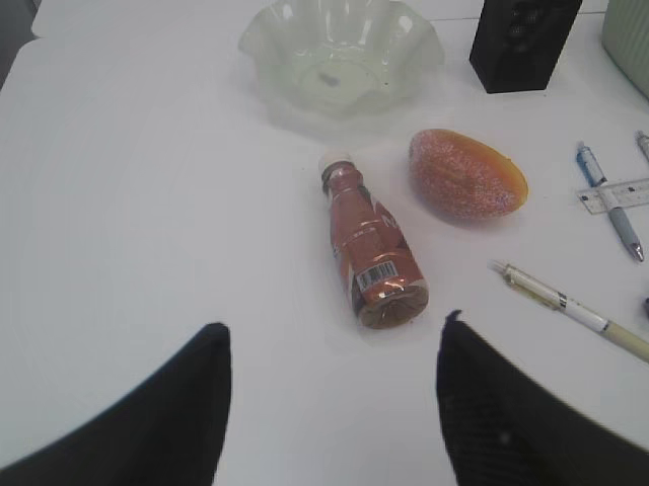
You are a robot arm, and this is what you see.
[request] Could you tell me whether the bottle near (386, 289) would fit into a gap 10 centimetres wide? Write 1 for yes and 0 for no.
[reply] 1
